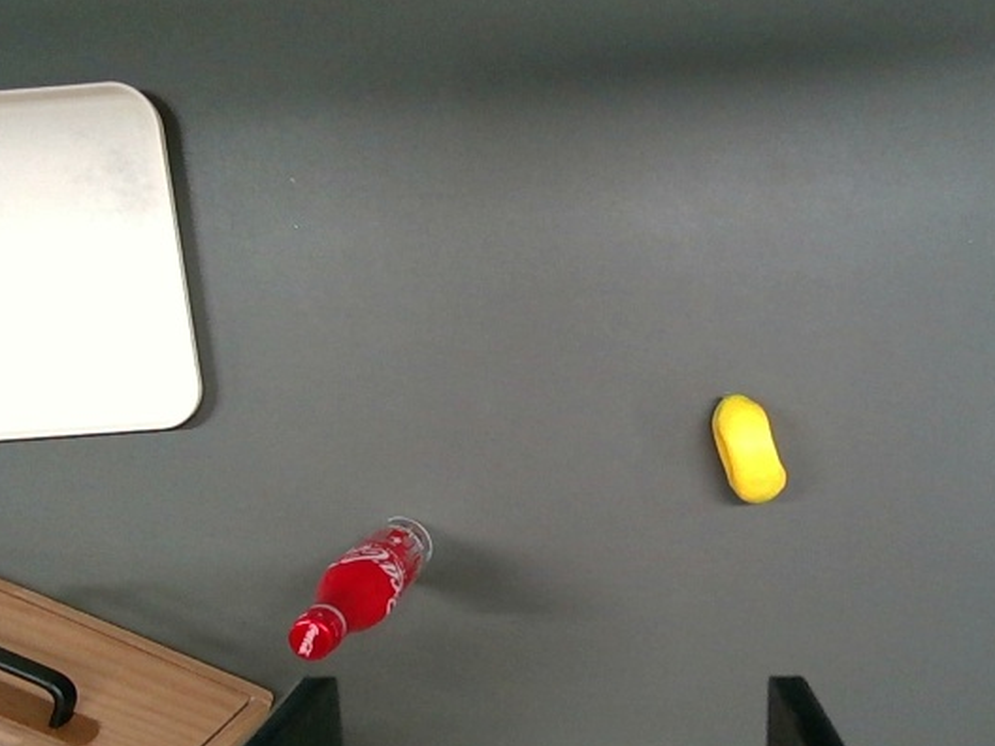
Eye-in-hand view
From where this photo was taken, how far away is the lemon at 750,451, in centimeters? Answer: roughly 54.1 centimeters
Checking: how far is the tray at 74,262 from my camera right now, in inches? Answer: roughly 22.5 inches
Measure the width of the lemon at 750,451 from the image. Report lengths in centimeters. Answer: roughly 4.4 centimeters
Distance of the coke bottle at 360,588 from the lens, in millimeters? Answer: roughly 483 millimeters
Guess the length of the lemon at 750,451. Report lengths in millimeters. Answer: roughly 87 millimeters
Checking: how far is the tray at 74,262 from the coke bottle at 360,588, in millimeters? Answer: roughly 364 millimeters
